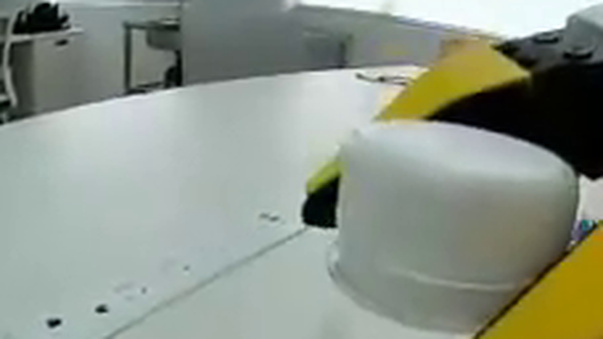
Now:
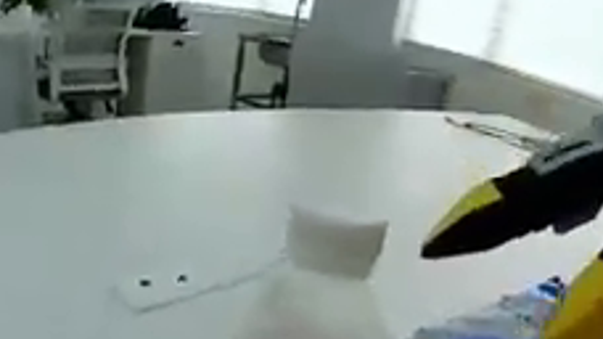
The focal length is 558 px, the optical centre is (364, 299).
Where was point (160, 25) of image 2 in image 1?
[41, 27]
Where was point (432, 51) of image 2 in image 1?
[326, 11]
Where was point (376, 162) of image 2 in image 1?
[287, 130]
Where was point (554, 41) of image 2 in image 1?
out of view
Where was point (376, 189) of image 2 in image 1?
[308, 155]
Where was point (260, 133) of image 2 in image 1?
[161, 115]
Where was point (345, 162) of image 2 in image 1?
[264, 132]
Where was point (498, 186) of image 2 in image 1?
moved
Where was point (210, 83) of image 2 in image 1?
[100, 79]
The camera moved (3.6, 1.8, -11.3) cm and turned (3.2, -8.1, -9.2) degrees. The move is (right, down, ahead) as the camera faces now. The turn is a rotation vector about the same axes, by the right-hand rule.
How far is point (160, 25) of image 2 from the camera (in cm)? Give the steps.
Same point in image 1: (41, 27)
Lens distortion: too large to triangulate
Depth: about 306.2 cm
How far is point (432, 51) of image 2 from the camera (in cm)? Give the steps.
Same point in image 1: (326, 11)
Lens distortion: too large to triangulate
Depth: about 273.4 cm
